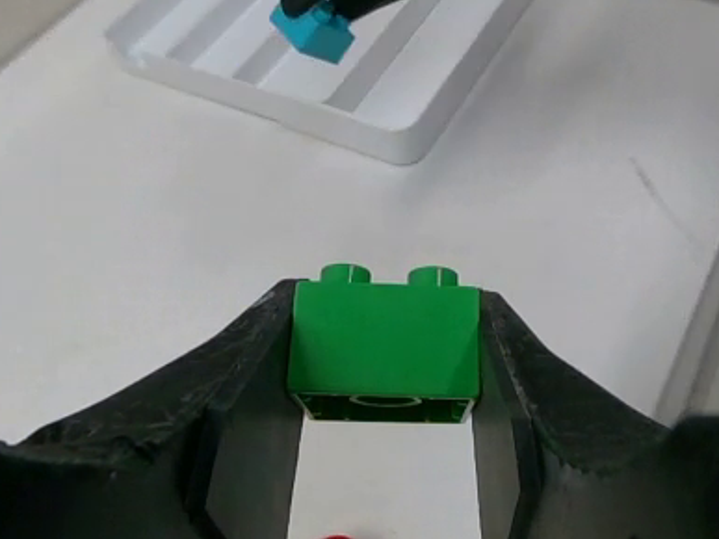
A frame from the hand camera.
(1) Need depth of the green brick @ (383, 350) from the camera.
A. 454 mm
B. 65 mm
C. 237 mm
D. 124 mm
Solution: D.
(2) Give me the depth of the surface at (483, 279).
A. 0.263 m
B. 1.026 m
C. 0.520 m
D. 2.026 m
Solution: C.
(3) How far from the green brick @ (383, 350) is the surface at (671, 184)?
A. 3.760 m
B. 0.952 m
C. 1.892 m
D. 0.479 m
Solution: D.
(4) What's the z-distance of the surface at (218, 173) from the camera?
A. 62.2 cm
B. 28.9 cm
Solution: A.
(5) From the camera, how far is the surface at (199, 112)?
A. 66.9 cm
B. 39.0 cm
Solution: A.
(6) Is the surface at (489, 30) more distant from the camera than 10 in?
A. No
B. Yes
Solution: B.
